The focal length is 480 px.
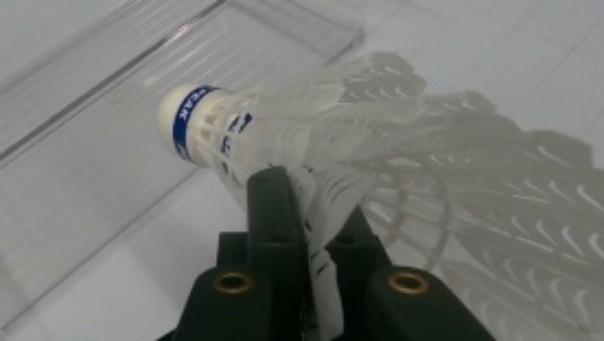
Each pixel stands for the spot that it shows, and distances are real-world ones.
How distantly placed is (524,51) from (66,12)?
0.29 m

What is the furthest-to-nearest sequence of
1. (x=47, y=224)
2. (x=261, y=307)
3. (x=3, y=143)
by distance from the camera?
(x=3, y=143)
(x=47, y=224)
(x=261, y=307)

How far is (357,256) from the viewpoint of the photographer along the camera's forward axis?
8.3cm

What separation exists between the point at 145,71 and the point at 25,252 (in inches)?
4.90

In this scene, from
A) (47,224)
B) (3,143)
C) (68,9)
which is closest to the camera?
(47,224)

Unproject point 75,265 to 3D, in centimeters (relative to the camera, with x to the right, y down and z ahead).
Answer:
(-10.3, 4.3, 20.6)

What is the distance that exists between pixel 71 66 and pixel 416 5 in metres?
0.21

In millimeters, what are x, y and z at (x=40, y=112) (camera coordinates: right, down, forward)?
(-154, -34, 267)

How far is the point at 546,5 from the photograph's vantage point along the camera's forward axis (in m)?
0.28

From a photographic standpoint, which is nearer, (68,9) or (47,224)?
(47,224)

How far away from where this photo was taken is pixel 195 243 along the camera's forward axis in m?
0.21

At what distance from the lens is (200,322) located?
0.206 ft

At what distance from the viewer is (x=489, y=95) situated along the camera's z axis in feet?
0.81

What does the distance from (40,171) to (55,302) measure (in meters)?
0.08

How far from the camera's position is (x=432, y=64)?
0.858 ft

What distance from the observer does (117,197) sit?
22.6 centimetres

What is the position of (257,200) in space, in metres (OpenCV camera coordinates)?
(-0.009, 0.006, 0.096)

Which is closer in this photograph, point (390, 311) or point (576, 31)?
point (390, 311)

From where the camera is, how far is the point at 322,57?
272mm

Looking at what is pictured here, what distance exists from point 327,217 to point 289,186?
0.02 meters

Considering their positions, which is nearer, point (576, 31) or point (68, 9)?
point (576, 31)

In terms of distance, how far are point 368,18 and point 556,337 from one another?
0.645ft

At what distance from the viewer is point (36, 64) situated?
295 millimetres
